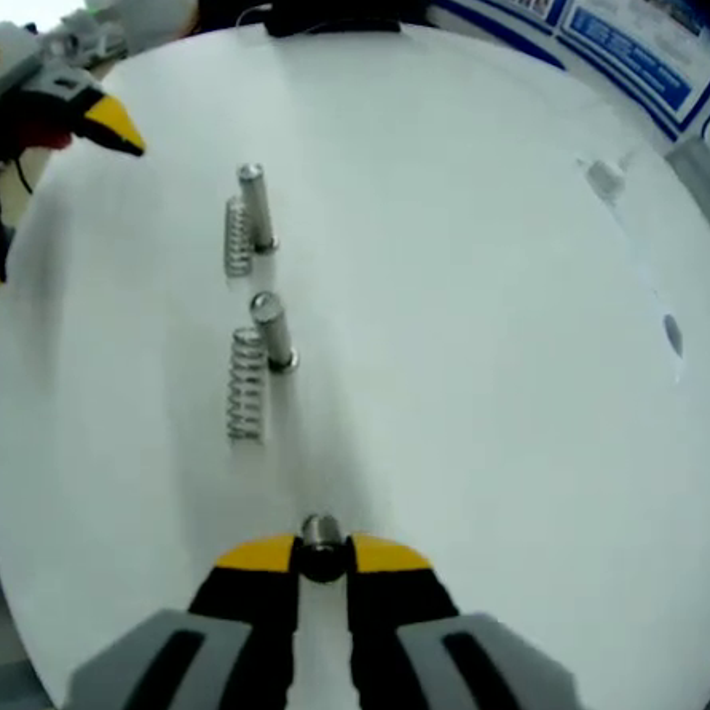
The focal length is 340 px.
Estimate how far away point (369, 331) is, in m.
0.171
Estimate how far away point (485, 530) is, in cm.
14.5
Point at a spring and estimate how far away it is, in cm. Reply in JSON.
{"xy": [246, 383], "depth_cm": 16.1}
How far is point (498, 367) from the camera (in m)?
0.168
